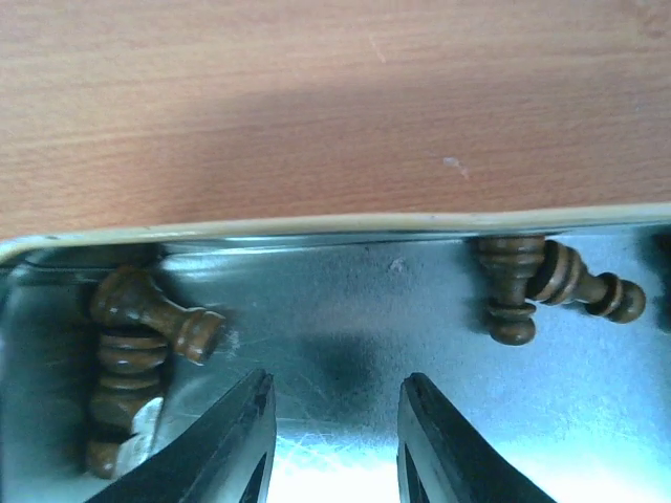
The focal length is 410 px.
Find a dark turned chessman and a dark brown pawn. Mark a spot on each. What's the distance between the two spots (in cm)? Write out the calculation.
Dark turned chessman: pixel (127, 299), depth ≈ 10.4 cm
Dark brown pawn: pixel (562, 280), depth ≈ 9.8 cm
Gap across the image ≈ 10.8 cm
Depth gap = 10.4 − 9.8 = 0.6 cm
Distance = √(gap across the image² + depth gap²) = √(10.8² + 0.6²) = 10.8 cm
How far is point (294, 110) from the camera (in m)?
0.122
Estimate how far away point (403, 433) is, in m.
0.092
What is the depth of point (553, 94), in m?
0.117
